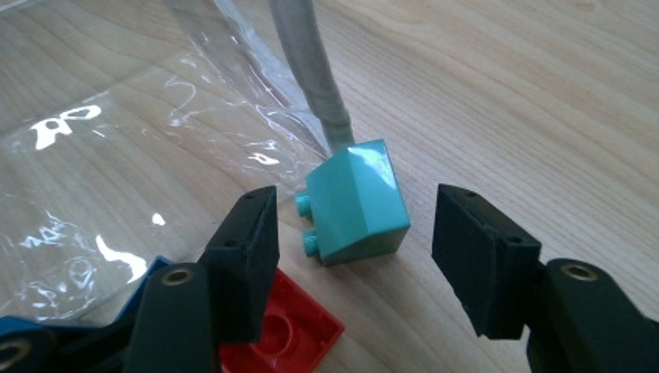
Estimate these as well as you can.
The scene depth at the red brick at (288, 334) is 101 mm.
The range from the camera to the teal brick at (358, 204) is 105 mm.
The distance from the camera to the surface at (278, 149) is 148 mm.
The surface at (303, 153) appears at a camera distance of 147 mm.
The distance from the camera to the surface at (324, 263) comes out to 123 mm.
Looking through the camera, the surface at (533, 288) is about 67 mm away.
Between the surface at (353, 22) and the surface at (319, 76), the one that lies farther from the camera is the surface at (353, 22).
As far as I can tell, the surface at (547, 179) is 136 mm from the camera.
